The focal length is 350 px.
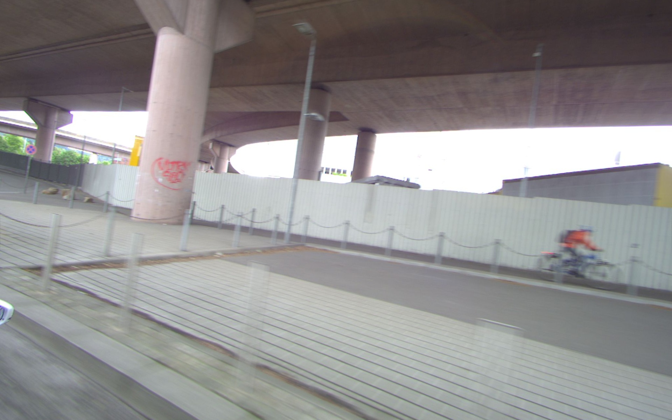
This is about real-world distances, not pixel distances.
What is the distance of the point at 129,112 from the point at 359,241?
42201 mm

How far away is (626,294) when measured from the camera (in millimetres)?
9052

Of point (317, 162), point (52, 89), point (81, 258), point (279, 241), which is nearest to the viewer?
point (81, 258)

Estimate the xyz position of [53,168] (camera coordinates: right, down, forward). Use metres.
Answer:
(-35.89, -6.17, 43.62)

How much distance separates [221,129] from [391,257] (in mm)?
44940

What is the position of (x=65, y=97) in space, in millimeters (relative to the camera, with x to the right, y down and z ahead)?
(-32729, -14144, 41579)

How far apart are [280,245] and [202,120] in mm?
6490

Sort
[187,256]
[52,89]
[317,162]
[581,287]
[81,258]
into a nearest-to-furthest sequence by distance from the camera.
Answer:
[81,258] < [187,256] < [581,287] < [317,162] < [52,89]

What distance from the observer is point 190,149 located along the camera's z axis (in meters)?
13.1

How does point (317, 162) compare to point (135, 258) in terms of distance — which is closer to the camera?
point (135, 258)

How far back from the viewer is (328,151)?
238 feet

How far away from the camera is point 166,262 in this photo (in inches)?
272

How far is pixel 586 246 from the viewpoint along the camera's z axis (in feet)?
30.7

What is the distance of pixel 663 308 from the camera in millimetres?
7614

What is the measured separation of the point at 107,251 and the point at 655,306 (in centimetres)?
1145

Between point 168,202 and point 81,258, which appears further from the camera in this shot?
point 168,202

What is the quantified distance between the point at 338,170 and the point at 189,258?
5938cm

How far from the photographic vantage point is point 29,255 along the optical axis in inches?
230

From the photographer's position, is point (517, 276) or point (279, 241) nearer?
point (517, 276)

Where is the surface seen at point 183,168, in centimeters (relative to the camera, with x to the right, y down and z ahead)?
(-580, -185, 1297)

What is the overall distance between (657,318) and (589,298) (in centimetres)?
130

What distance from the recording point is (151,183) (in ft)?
41.2

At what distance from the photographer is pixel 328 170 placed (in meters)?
72.4
